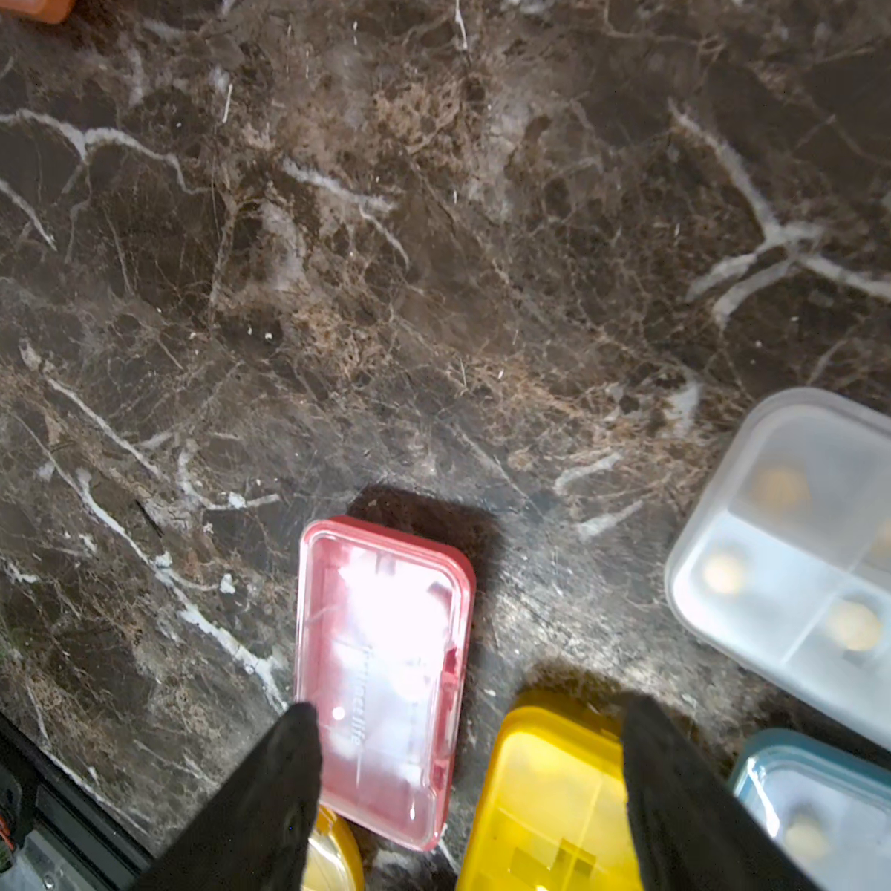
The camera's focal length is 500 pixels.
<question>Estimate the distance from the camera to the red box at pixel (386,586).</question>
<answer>17.0 centimetres</answer>
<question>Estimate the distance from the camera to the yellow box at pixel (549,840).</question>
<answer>16.7 centimetres</answer>
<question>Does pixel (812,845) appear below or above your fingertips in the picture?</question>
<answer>Below</answer>
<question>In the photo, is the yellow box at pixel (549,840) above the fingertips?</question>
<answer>No</answer>
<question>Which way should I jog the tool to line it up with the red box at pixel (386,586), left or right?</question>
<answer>Left</answer>
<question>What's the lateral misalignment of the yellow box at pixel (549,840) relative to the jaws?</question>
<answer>Right 2.5 centimetres</answer>
